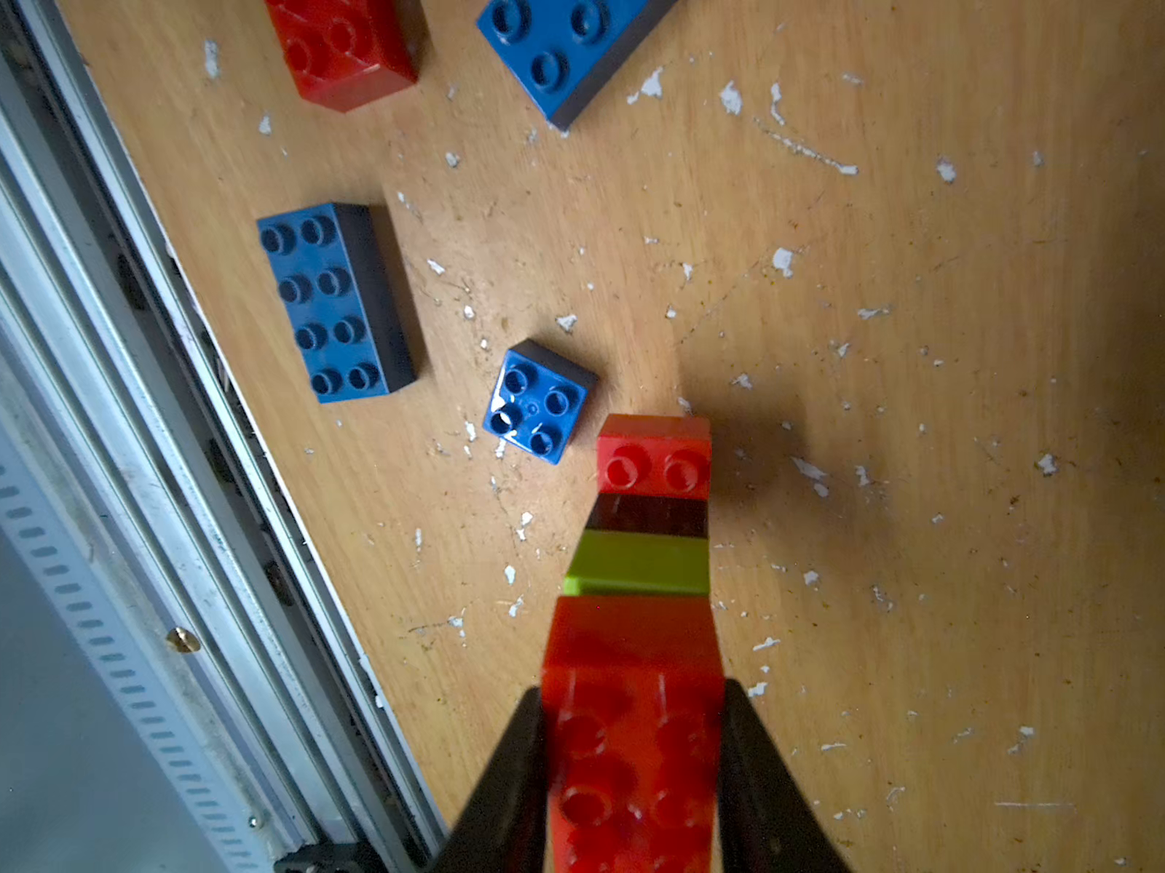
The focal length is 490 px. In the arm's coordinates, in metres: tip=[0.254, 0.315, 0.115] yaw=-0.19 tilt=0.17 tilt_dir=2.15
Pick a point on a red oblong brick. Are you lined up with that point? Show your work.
Red oblong brick: pixel (629, 642)
Where the gripper would land: (619, 712)
Gap right in the picture: about 0.002 m
Gap up in the picture: about 0.019 m
Picture right, in the arm's axes = (cos(yaw), sin(yaw)) = (cos(-0.19), sin(-0.19)) = (0.982, -0.189)
Picture up, in the arm's axes = (-sin(yaw), cos(yaw)) = (0.189, 0.982)
Move = gap right * picture right + gap up * picture up = 0.002 * (0.982, -0.189) + 0.019 * (0.189, 0.982) = (0.006, 0.018) m
New position = tip + move = (0.254, 0.315) + (0.006, 0.018) = (0.260, 0.333) m
Distance to move = sqrt(0.006^2 + 0.018^2) = 0.019 m
Lined up (within 0.02 m)? 0.019 < 0.02, so yes
